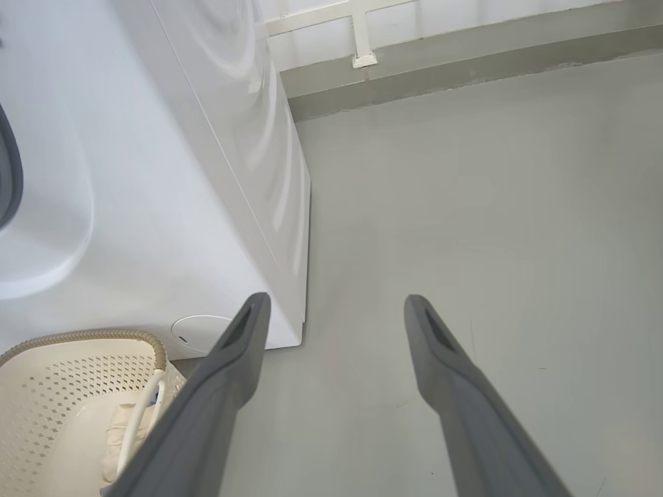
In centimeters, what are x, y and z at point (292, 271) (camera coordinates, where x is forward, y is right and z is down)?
(48.3, -5.5, 3.3)

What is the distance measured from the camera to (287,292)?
17.27 inches

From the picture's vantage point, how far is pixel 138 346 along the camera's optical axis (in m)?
0.421

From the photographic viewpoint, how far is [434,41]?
100.8 cm

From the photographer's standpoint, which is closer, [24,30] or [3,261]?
[24,30]

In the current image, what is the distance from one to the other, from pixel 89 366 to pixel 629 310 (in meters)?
0.709

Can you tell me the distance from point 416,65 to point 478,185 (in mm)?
477

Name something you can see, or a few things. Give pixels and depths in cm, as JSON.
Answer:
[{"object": "white rail", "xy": [360, 41], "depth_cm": 93.7}]

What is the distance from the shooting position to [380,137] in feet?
2.748

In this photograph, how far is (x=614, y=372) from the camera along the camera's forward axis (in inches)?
14.83

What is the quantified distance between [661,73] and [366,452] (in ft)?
3.423

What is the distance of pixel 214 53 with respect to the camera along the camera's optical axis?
0.310 meters

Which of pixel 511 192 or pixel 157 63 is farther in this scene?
pixel 511 192

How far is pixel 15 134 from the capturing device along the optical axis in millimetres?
254

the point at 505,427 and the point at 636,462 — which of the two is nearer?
the point at 505,427

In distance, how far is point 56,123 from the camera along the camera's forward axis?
0.802 feet

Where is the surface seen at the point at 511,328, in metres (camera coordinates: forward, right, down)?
(0.438, 0.229, 0.103)

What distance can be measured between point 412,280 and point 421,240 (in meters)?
0.085
